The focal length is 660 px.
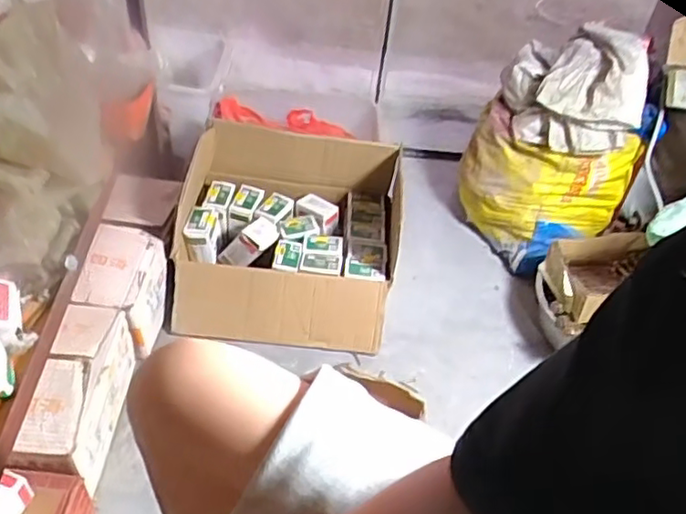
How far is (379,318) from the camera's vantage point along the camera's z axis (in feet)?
3.680

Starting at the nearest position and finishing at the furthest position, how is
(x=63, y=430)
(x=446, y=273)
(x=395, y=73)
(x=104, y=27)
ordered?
1. (x=63, y=430)
2. (x=104, y=27)
3. (x=446, y=273)
4. (x=395, y=73)

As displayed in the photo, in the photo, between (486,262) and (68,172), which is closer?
(68,172)

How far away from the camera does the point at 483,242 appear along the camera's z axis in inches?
51.61

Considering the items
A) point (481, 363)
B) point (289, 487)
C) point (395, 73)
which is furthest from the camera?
point (395, 73)

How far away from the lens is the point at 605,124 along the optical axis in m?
1.043

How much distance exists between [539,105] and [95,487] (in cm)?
89.3

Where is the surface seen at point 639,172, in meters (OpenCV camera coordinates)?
(0.510, -0.146, 1.158)

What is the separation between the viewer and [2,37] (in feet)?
2.672

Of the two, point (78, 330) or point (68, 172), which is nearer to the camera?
point (68, 172)

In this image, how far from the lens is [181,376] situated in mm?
482

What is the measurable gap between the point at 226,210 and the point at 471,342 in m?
0.505

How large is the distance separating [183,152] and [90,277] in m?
0.376

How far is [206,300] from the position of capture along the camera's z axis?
1117 mm

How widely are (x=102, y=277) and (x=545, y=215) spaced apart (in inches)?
30.05

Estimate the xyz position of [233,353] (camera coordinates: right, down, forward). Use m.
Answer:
(-0.086, 0.076, 0.513)

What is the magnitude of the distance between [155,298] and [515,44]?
1.435 metres

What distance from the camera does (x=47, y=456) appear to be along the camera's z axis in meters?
0.830

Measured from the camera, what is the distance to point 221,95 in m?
1.264

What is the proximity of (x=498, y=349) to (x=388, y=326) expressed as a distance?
0.647ft

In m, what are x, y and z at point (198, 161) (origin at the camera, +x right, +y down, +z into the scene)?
(-0.268, -0.177, 1.216)

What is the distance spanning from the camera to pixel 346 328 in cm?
111.8

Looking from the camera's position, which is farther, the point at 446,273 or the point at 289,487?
the point at 446,273
